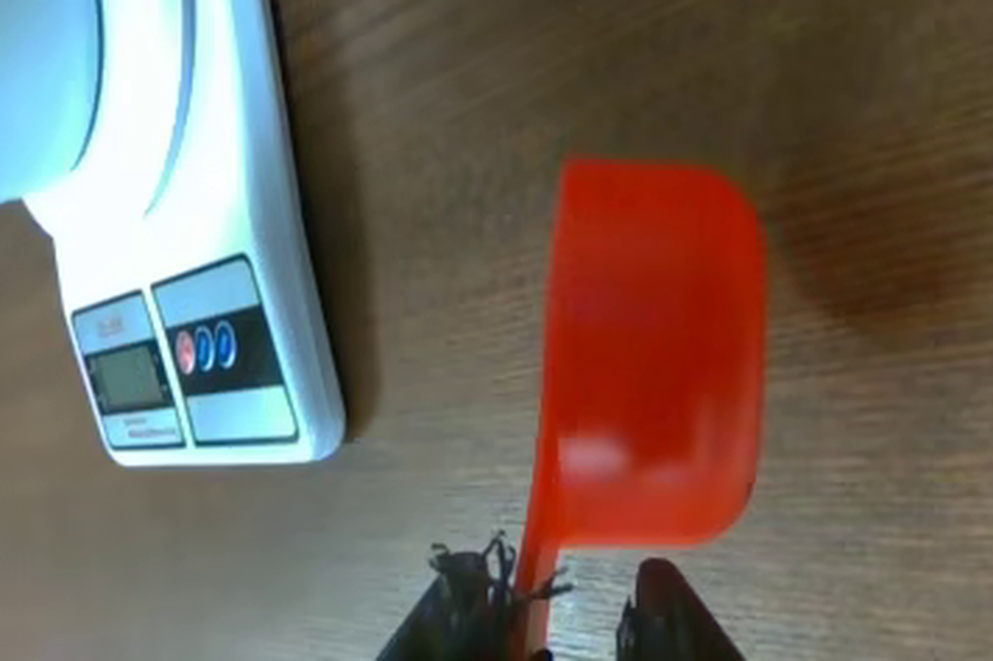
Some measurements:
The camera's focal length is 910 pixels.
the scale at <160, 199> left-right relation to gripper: left
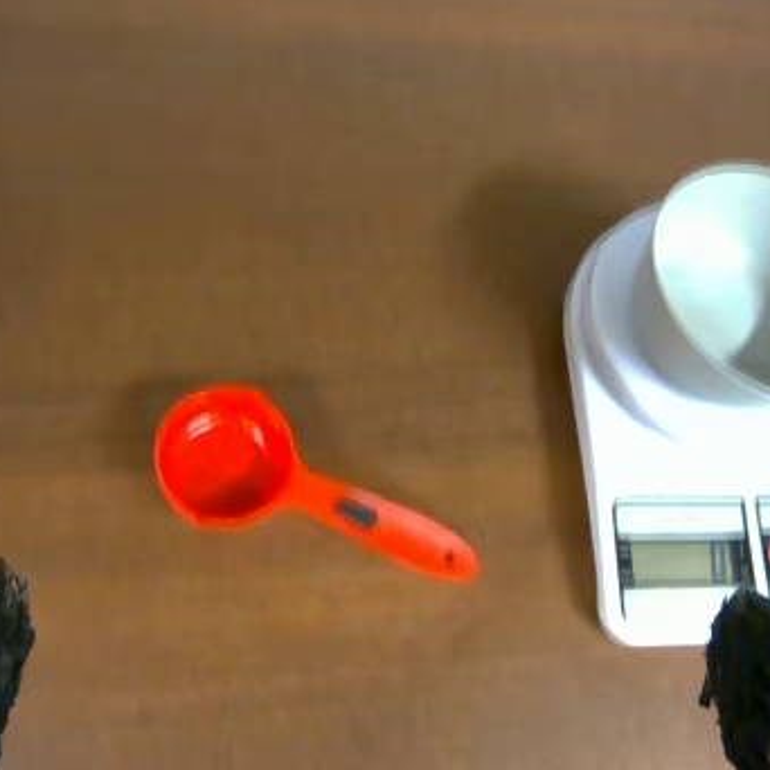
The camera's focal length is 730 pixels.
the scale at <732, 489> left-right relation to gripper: right
